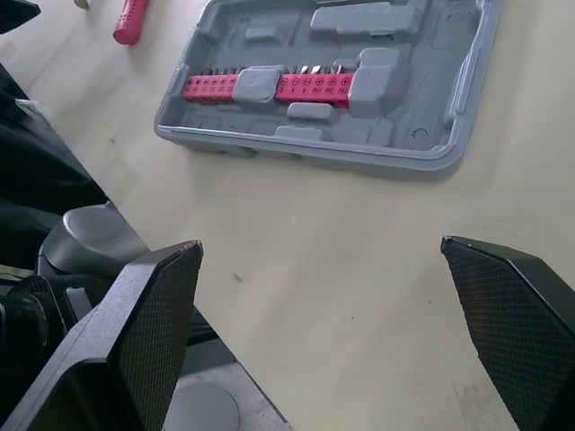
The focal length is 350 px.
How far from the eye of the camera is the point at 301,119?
206 mm

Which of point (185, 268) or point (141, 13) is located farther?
point (141, 13)

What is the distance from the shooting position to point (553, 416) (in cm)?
6.1

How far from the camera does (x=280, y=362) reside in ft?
0.58

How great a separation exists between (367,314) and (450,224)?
0.06m

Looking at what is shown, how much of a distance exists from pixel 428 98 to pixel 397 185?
0.153ft

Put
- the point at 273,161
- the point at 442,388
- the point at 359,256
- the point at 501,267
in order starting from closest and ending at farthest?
the point at 501,267
the point at 442,388
the point at 359,256
the point at 273,161

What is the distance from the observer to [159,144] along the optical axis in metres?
0.27

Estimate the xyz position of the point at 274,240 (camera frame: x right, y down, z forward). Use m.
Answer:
(-0.008, 0.013, 0.196)

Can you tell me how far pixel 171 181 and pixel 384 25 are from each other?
0.547 feet

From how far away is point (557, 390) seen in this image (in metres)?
0.06

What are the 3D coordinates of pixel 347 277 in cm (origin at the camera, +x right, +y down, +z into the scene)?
(2.9, 3.1, 17.5)

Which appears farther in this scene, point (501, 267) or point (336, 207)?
point (336, 207)

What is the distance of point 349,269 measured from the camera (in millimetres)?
176

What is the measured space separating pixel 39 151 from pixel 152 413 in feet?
3.26

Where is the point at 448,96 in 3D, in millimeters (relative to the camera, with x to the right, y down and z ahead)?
(79, -59, 172)

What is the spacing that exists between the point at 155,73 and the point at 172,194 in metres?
0.13

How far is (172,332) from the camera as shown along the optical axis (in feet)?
0.25

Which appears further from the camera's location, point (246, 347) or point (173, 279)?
point (246, 347)

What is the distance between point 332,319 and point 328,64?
14.8 cm

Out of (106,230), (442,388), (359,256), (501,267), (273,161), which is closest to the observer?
(501,267)

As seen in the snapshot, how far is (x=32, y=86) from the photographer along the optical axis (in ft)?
1.30

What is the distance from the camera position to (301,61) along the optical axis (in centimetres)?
22.1
